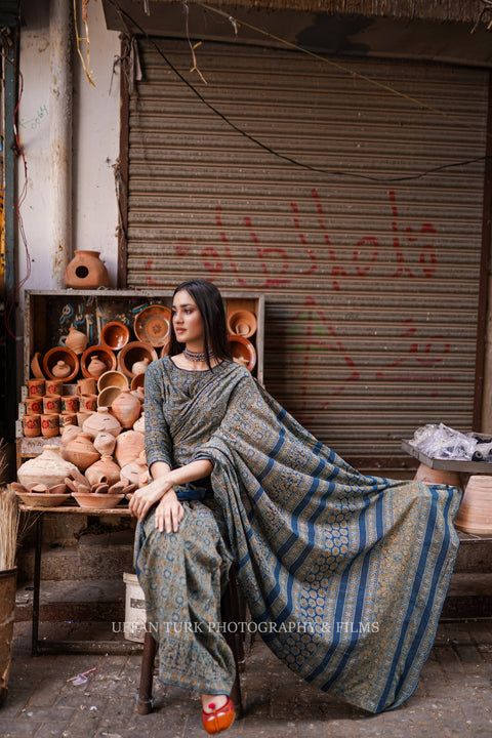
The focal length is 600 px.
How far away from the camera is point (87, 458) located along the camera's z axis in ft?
11.7

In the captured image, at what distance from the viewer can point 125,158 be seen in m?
4.45

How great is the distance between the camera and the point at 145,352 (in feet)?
14.4

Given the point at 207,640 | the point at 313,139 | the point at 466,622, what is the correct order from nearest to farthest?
the point at 207,640 → the point at 466,622 → the point at 313,139

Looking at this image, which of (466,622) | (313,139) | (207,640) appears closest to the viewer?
(207,640)

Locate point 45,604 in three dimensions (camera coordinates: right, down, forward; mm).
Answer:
(-1264, 1484, 3787)

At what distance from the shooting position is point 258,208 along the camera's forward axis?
15.0ft

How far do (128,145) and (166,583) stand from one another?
325cm

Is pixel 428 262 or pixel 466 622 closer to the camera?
pixel 466 622

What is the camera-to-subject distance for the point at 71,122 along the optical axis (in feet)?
14.5

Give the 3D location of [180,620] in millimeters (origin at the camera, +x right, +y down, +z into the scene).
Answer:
(-267, 1032, 2461)

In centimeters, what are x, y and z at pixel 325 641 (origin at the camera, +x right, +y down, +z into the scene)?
(37, 126, 279)

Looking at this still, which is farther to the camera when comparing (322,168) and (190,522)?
(322,168)

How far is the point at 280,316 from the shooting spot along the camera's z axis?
4.65m

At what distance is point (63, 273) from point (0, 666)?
2.66 metres

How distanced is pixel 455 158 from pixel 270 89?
1.54 metres

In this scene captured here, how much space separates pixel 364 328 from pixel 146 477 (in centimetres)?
222

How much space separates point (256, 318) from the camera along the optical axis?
4488mm

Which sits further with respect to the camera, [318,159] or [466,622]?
[318,159]

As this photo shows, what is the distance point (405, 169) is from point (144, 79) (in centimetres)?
209

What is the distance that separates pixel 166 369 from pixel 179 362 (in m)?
0.08

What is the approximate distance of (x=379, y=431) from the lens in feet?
15.7

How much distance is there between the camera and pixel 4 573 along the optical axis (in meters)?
2.90
